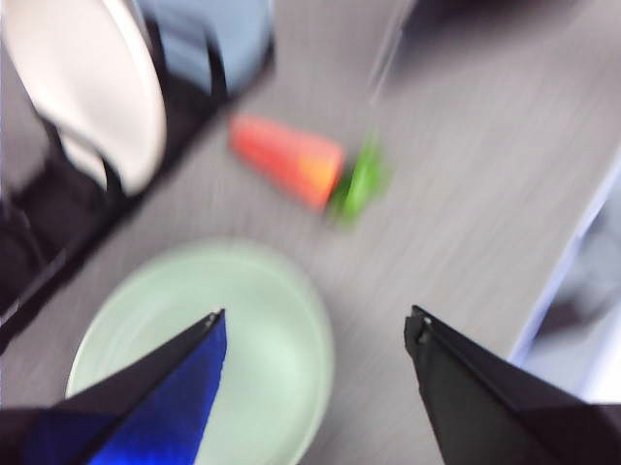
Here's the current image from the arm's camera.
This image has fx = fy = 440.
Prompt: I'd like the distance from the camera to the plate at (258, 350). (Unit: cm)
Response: About 36 centimetres.

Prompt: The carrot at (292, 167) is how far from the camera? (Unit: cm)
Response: About 42 centimetres.

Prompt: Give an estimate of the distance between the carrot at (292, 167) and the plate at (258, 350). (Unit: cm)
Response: About 17 centimetres.

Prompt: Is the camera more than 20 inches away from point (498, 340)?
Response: No.

